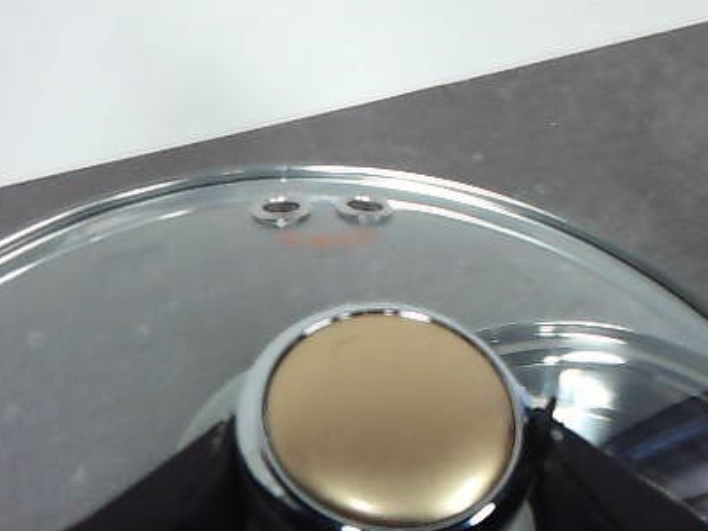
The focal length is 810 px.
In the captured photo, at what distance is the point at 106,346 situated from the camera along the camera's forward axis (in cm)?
18.4

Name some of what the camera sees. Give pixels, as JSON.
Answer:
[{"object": "glass lid", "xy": [122, 346]}]

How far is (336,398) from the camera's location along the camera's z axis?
10.9 cm

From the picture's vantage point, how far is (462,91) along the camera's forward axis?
0.855 m

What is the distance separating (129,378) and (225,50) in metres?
0.620

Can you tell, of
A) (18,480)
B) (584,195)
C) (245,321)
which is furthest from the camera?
(584,195)

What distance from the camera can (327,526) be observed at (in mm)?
97

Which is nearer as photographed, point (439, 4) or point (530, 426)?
point (530, 426)

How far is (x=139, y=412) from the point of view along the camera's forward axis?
0.577 ft

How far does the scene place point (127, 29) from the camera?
713mm

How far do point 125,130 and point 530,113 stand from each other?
1.294 feet

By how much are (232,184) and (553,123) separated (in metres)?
0.640

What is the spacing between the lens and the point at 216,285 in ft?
0.634

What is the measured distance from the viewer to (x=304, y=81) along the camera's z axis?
0.799 m

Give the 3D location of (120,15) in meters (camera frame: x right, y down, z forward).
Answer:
(-0.199, -0.214, 0.705)

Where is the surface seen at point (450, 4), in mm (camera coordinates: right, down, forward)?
(96, -261, 808)

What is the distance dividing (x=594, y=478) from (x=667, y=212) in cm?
62.7

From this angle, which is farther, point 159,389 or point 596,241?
point 596,241
